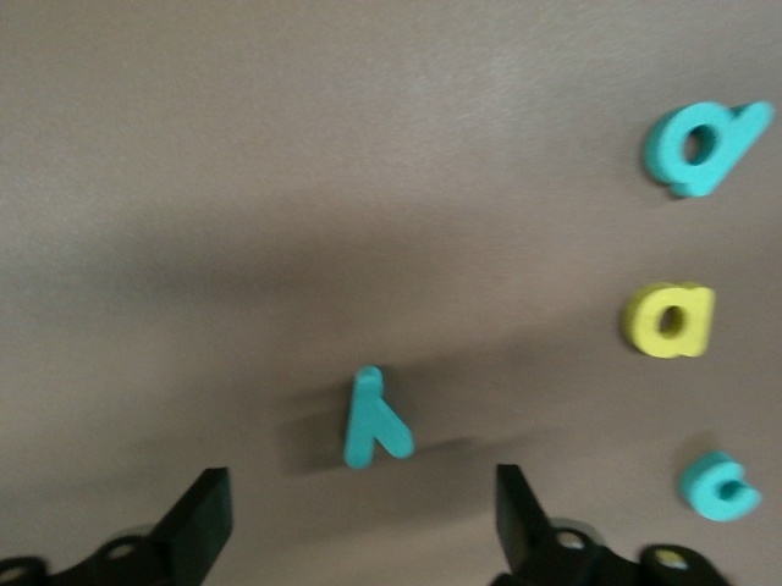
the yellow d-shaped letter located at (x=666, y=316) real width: 0.028 meters
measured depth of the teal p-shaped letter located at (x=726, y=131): 0.140 meters
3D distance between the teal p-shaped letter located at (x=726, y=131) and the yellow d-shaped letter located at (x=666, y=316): 0.060 meters
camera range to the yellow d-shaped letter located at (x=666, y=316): 0.160 meters
